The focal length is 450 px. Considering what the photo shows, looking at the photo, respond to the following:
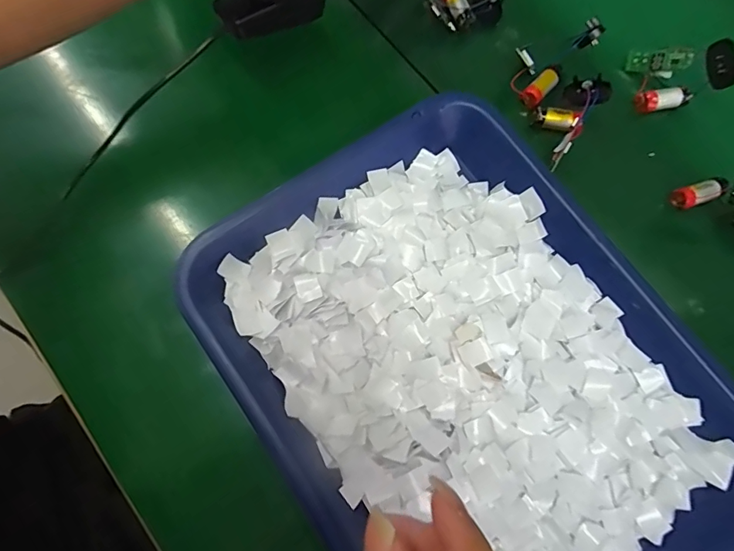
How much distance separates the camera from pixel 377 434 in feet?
0.89

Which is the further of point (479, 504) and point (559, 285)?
point (559, 285)

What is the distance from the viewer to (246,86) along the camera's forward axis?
0.42m

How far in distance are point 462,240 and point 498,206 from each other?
3.8 centimetres

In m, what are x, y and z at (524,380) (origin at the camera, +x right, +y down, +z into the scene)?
(0.101, 0.067, 0.286)

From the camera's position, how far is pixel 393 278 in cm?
30.0

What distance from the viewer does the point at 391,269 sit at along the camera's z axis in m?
0.30

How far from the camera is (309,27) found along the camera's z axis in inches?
15.81

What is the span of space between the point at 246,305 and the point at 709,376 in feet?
0.96

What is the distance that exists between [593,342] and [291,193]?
226 mm

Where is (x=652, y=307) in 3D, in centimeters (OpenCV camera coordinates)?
(18.3, 2.0, 28.6)

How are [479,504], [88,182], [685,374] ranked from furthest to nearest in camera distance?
[88,182] > [685,374] > [479,504]

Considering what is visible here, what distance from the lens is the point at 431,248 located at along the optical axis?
0.30m

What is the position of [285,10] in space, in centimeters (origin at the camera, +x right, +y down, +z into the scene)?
(-5.6, -18.2, 30.6)

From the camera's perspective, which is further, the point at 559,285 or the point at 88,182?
the point at 88,182

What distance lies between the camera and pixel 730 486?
27.5 centimetres

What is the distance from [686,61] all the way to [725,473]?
0.978 ft

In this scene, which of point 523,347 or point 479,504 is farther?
point 523,347

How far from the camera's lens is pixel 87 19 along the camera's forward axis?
26.0cm

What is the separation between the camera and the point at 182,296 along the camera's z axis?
264mm

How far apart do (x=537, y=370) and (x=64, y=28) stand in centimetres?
35.0

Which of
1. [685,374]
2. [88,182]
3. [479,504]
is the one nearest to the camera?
[479,504]

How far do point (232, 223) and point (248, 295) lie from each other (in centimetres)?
4.7
